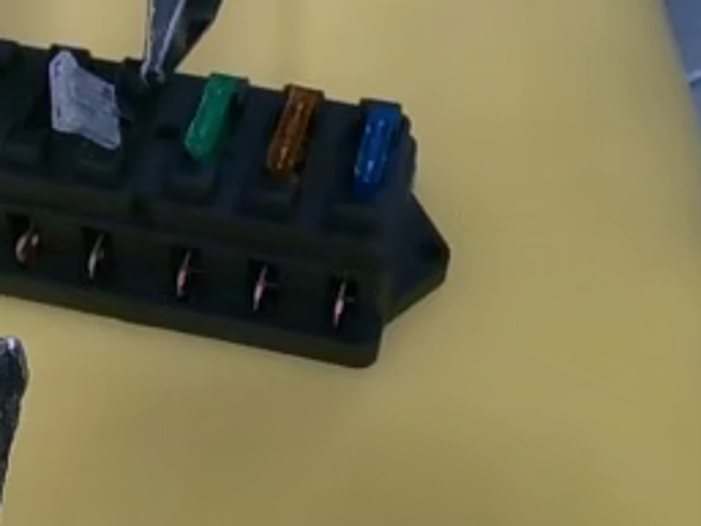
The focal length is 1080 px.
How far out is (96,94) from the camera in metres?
0.20

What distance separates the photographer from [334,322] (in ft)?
0.65

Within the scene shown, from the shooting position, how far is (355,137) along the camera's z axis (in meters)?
0.20

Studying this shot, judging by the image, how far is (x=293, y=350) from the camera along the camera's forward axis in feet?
0.67

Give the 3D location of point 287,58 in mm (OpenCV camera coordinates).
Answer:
(-15, -49, 256)

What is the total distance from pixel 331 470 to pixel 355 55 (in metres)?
0.11

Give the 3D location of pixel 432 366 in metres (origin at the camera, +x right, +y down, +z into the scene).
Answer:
(0.015, 0.020, 0.208)

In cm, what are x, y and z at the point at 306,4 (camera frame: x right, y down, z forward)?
(-1.1, -6.5, 26.9)

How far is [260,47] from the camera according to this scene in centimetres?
25.7

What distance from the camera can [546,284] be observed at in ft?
0.72

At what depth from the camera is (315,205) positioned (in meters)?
0.19

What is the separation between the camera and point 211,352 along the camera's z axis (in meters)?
0.21

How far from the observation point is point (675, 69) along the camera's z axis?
10.38 inches
